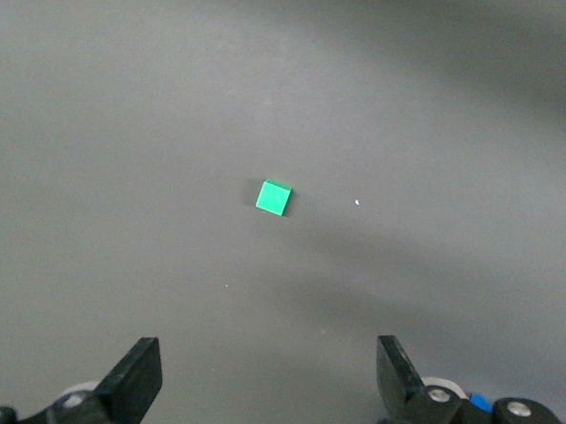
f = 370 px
1. Distance from camera to the surface at (x=440, y=17): does it exceed 200mm? Yes or no?
Yes.
2. Estimate the true distance between the surface at (x=196, y=340) and the surface at (x=231, y=183). Use mm. Roughly is fine.
The distance is about 247mm.
3. Find the distance between the surface at (x=440, y=17) and the surface at (x=70, y=301). Use mm. Roughly is fine.
Close to 656mm.
4. distance from camera to the surface at (x=500, y=161) (mm)? Roughly is fine.
About 485mm from the camera.
5. What's the camera's distance to the surface at (x=70, y=301) (mm)? Roughly is fine.
Close to 571mm.
6. Are the camera and the surface at (x=471, y=213) less than 900mm apart? Yes or no?
Yes.
7. How far does the surface at (x=231, y=183) lie from the point of view of this shot (mm)? Roughly is fine.
524mm, roughly.
8. What depth does the camera see the surface at (x=196, y=340) at (mm)? Roughly is fine.
About 565mm.
